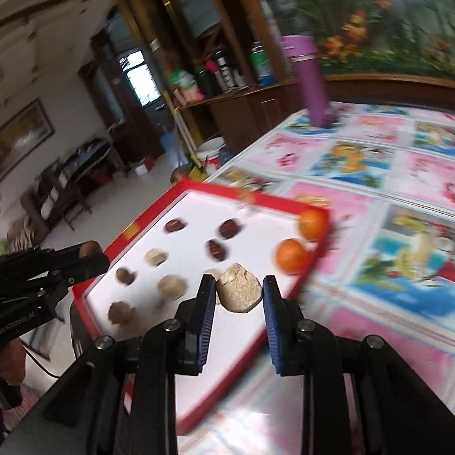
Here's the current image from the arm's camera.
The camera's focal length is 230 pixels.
If the camera pans right, does the tall purple bottle @ (300, 49) leave the frame later or earlier than whatever is at the centre right now?
later

To move the tall purple bottle @ (300, 49) farther from the frame's centre, would a left or right pan of the camera help?
left

